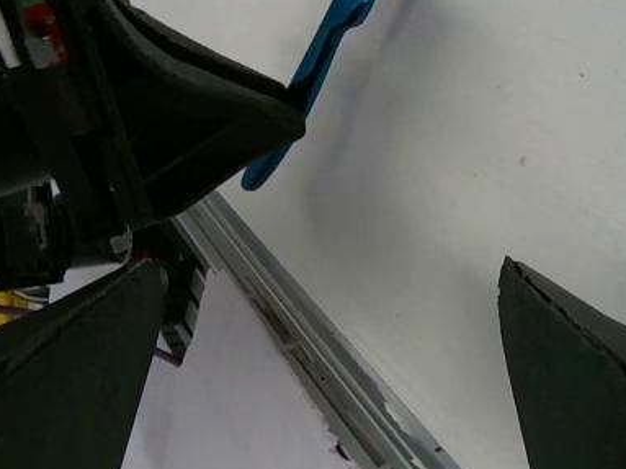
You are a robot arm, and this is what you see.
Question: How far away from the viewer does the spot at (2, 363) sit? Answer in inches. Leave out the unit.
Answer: 3.5

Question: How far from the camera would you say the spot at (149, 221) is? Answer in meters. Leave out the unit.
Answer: 0.242

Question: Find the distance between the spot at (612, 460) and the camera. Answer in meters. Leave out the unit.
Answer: 0.083

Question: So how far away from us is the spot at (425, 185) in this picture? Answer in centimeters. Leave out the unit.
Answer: 27.5

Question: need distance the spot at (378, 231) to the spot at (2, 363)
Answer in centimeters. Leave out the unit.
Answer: 22.9

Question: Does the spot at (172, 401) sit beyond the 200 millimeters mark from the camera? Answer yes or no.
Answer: Yes.

